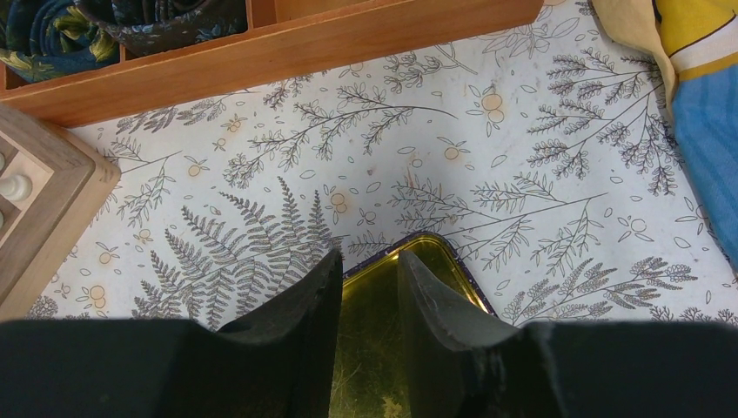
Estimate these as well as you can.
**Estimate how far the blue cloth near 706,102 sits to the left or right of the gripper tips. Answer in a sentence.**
Taken left-right from the claw, the blue cloth near 706,102 is located 18.5 cm to the right.

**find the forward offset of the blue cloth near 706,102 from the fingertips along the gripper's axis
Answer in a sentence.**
The approach-axis offset between the TCP and the blue cloth near 706,102 is 9.7 cm.

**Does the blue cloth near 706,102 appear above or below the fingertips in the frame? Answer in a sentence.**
In the frame, the blue cloth near 706,102 is above the fingertips.

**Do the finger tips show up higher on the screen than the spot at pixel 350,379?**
Yes.

